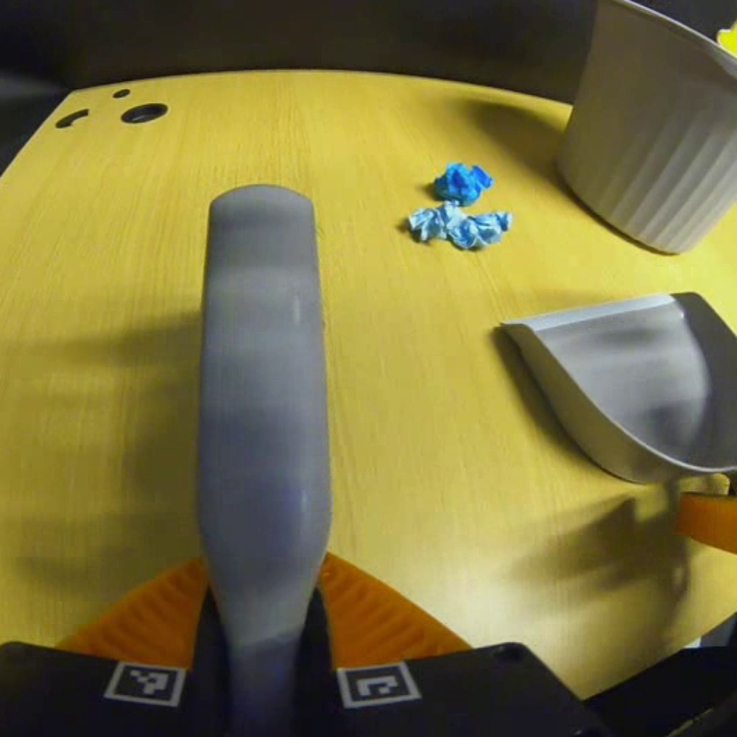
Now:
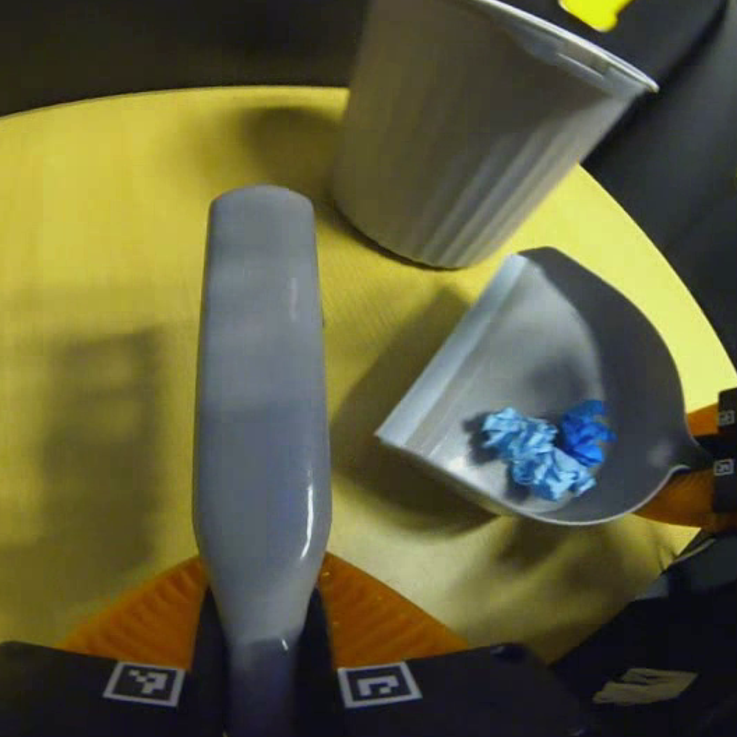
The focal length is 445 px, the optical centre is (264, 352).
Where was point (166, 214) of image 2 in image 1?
[403, 173]
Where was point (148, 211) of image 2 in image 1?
[388, 168]
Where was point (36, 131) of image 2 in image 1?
[276, 95]
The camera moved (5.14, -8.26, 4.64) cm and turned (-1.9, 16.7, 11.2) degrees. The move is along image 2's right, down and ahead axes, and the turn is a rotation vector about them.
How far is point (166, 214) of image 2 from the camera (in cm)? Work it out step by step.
Match in image 1: (403, 173)
Lens distortion: too large to triangulate
Estimated depth ≈ 30.7 cm
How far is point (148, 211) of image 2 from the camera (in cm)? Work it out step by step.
Match in image 1: (388, 168)
Lens distortion: too large to triangulate
Estimated depth ≈ 30.6 cm
